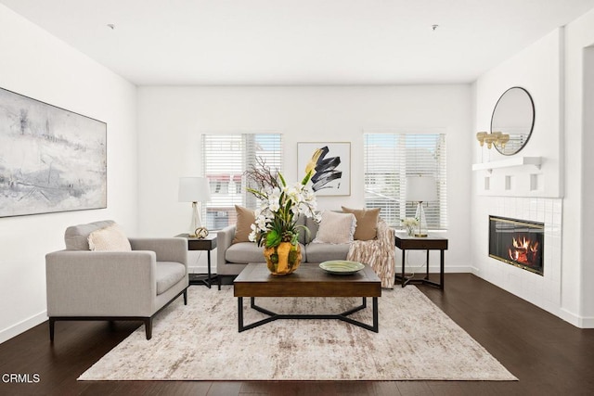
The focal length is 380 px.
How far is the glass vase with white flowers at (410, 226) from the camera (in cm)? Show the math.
Endpoints: (409, 217), (409, 236)
Actual size: about 24.2 cm
Size in pixels = 236 - 217 = 19 px
Depth = focal length * actual size / size in pixels = 380 * 24.2 / 19 = 484.0 cm
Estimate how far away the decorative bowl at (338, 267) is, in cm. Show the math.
Endpoints: (319, 267), (364, 267)
Actual size: about 39.6 cm
Size in pixels = 364 - 319 = 45 px
Depth = focal length * actual size / size in pixels = 380 * 39.6 / 45 = 334.4 cm
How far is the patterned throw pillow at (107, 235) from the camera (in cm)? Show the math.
Endpoints: (87, 239), (128, 239)
Actual size: about 35.7 cm
Size in pixels = 128 - 87 = 41 px
Depth = focal length * actual size / size in pixels = 380 * 35.7 / 41 = 330.9 cm
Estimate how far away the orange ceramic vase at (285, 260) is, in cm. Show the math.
Endpoints: (264, 255), (302, 255)
Actual size: about 32.8 cm
Size in pixels = 302 - 264 = 38 px
Depth = focal length * actual size / size in pixels = 380 * 32.8 / 38 = 328.0 cm
